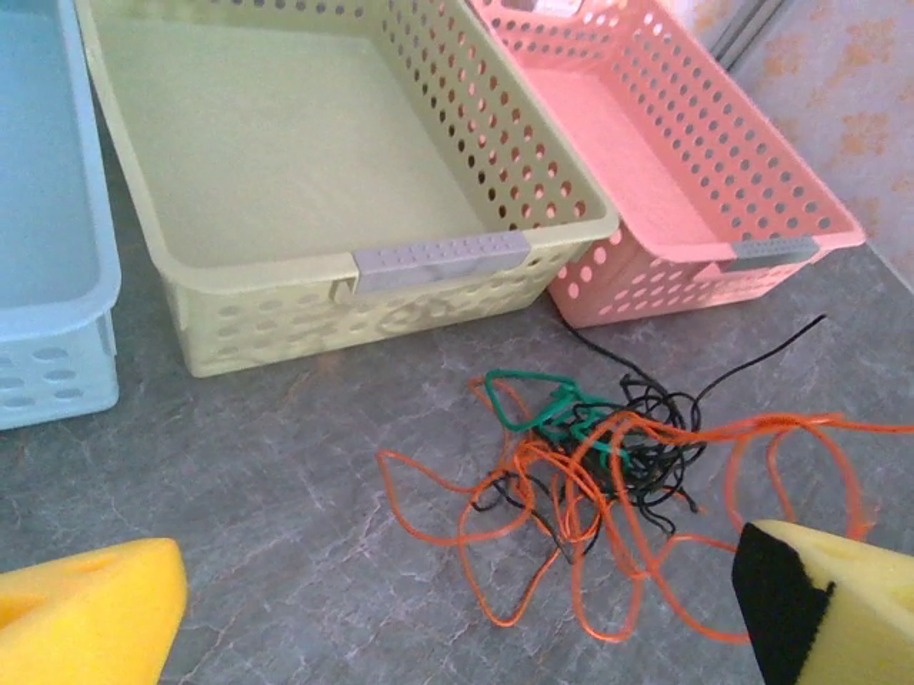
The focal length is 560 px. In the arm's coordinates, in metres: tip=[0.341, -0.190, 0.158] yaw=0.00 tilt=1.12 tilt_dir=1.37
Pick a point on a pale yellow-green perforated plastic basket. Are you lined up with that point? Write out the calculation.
Pale yellow-green perforated plastic basket: at (350, 177)
Spot straight below the gripper: (313, 659)
Error right in the picture ≈ -0.015 m, ignoring height (the point only appears right of the landing spot because of the viewpoint)
Error up in the picture ≈ 0.260 m
Picture right, in the arm's axes = (cos(yaw), sin(yaw)) = (cos(0.00), sin(0.00)) = (1.000, 0.000)
Picture up, in the arm's axes = (-sin(yaw), cos(yaw)) = (0.000, 1.000)
Move = error right × picture right + error up × picture up = -0.015 × (1.000, 0.000) + 0.260 × (0.000, 1.000) = (-0.015, 0.260) m
Target = tip + move = (0.341, -0.190) + (-0.015, 0.260) = (0.326, 0.070) m
Distance to move = √((-0.015)² + 0.260²) = 0.260 m
Lined up (within 0.02 m)? 0.260 ≥ 0.02, so no
